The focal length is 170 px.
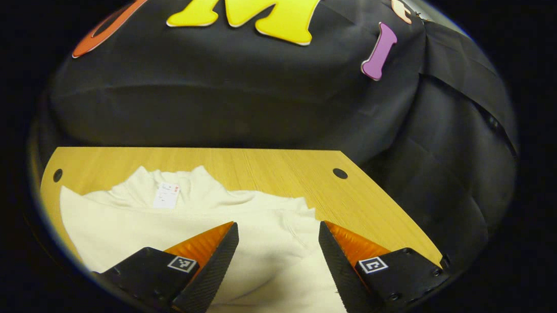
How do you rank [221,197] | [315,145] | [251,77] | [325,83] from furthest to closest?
[315,145]
[325,83]
[251,77]
[221,197]

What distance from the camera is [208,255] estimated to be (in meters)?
0.08

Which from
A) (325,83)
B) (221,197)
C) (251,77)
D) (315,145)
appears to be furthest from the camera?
(315,145)

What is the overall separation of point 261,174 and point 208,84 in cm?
26.1

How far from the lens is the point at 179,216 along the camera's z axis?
8.01 inches

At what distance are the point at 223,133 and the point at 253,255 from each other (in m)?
0.32

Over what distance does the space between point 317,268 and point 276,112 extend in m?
0.41

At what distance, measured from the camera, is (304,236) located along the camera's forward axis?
24.8 centimetres

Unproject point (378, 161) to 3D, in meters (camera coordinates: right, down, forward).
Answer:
(0.513, 0.027, 0.729)

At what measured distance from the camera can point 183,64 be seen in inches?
9.45

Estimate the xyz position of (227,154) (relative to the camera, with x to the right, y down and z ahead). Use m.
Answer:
(-0.130, -0.007, 0.399)

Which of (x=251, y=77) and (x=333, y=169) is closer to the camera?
(x=251, y=77)

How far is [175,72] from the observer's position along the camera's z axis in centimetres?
24.3

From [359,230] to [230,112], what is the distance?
1.387ft

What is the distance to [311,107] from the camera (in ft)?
1.48

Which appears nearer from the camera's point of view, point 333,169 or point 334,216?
point 334,216

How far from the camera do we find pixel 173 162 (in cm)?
31.0

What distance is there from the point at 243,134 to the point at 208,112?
0.387 feet

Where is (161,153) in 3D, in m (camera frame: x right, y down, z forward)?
(-0.277, -0.010, 0.314)

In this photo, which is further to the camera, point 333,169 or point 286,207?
point 333,169

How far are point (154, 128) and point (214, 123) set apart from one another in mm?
153

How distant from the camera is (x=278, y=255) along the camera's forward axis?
8.12 inches

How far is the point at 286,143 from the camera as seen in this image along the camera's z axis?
50.5 cm
